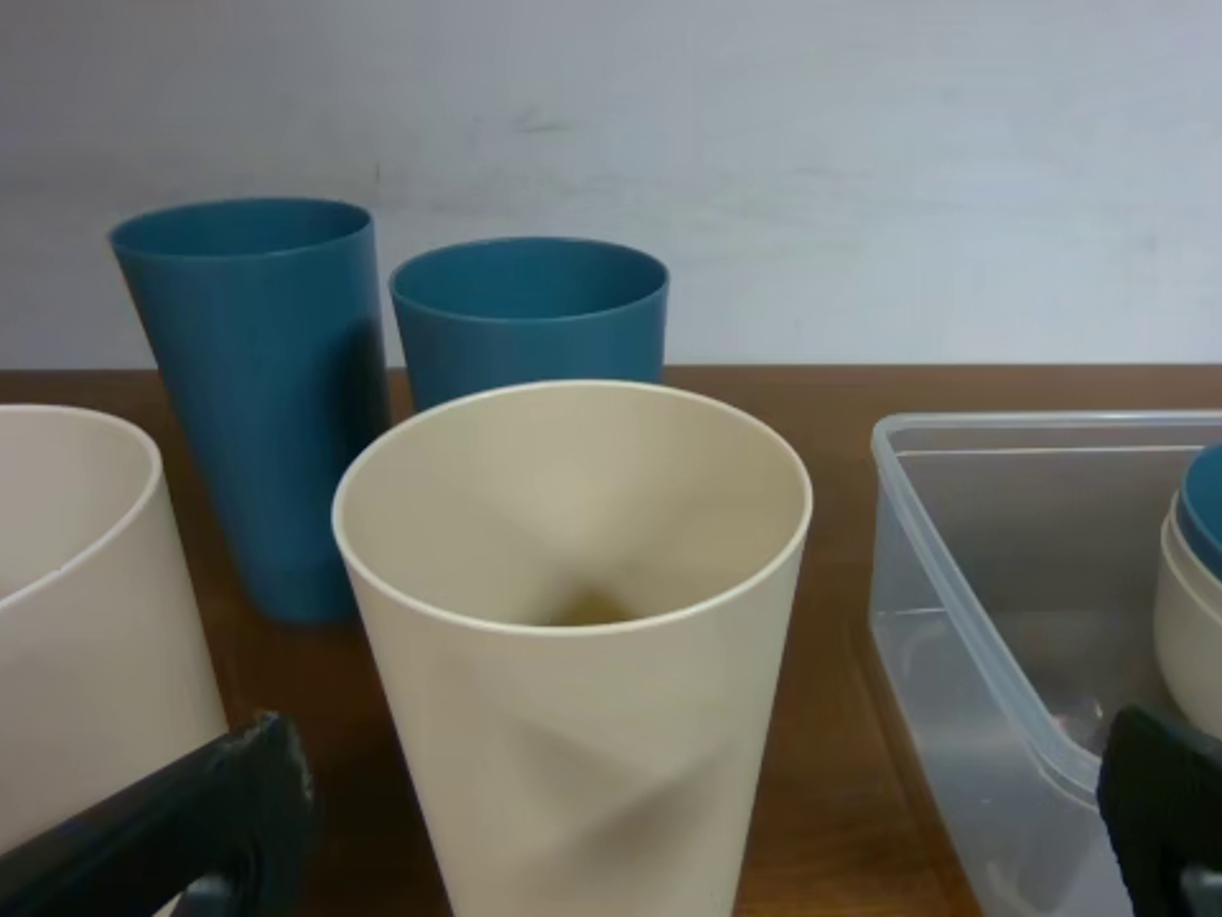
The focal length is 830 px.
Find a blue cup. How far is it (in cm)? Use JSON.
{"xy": [250, 276], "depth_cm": 27.9}
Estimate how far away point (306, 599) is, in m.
0.363
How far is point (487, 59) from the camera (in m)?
0.533
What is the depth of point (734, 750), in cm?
16.4
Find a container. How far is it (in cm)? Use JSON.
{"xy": [1027, 495], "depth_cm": 35.8}
